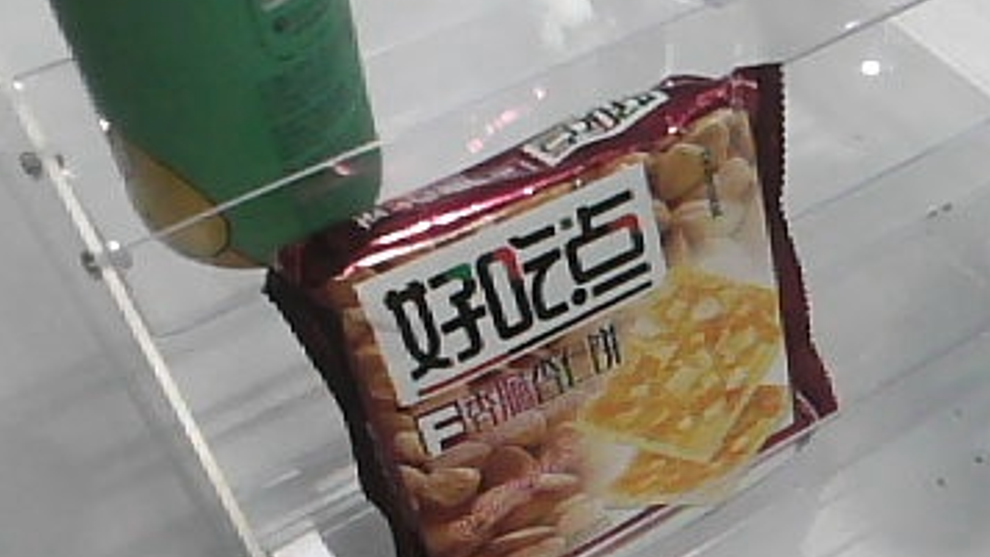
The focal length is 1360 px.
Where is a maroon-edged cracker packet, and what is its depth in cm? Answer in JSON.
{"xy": [558, 339], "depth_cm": 34.9}
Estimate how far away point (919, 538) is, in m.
0.421
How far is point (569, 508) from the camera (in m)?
0.378
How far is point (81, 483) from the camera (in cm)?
43.8
